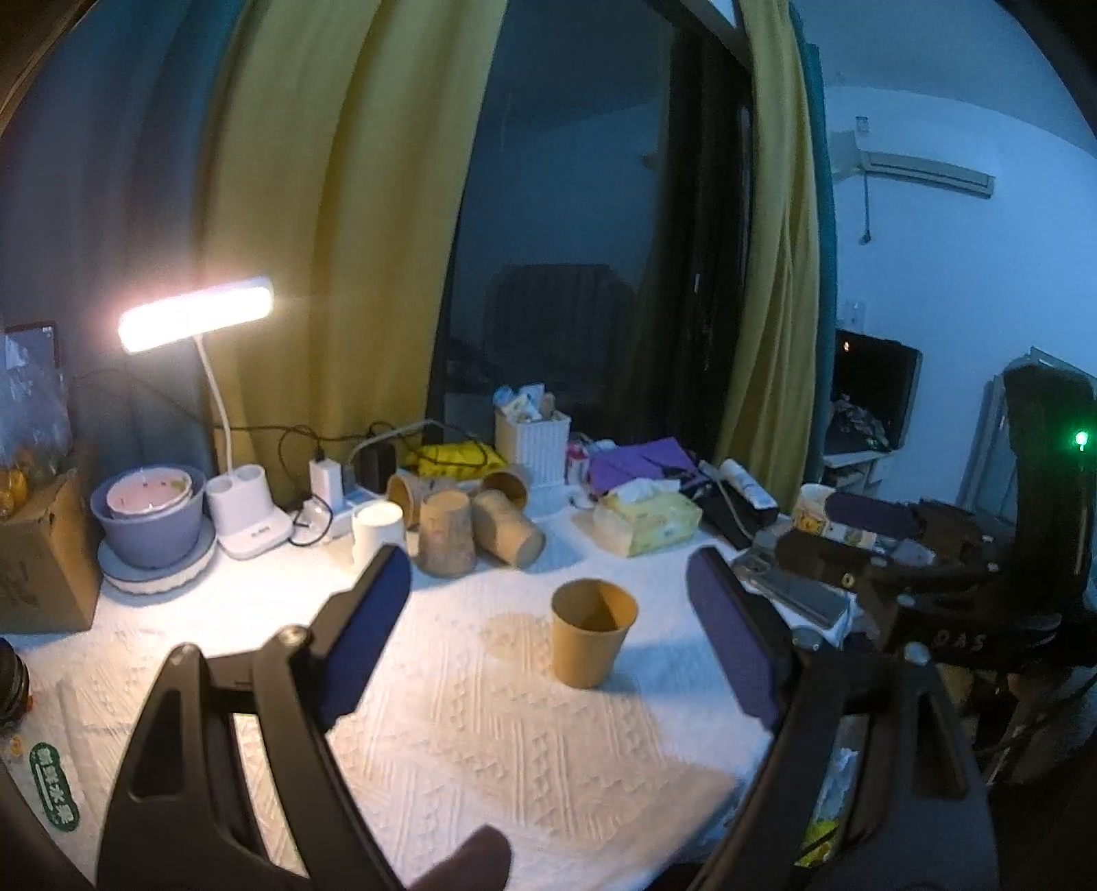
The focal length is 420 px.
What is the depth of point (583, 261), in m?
0.970
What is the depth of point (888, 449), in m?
1.368
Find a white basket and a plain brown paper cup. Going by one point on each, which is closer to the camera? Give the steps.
White basket: pixel (539, 443), depth ≈ 67.8 cm
Plain brown paper cup: pixel (596, 614), depth ≈ 35.0 cm
Compare the depths: 35.0 < 67.8
Closer to the camera: plain brown paper cup
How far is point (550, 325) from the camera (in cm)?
92.6
